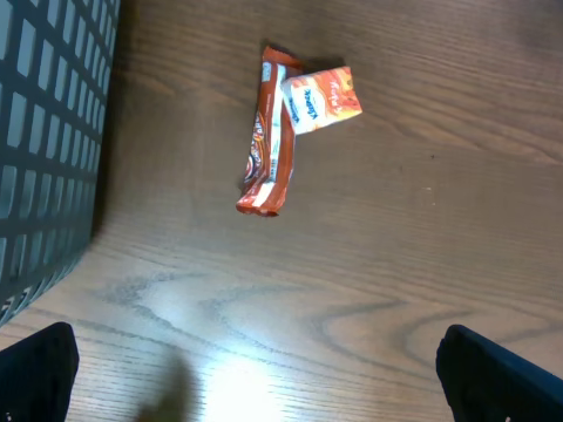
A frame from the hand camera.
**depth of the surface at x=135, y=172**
Approximately 15.3 inches.

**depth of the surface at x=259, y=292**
Approximately 16.1 inches.

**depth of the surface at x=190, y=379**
Approximately 15.7 inches.

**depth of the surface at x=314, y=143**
Approximately 16.4 inches.

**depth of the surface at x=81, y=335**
Approximately 15.0 inches.

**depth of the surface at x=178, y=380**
Approximately 15.6 inches.

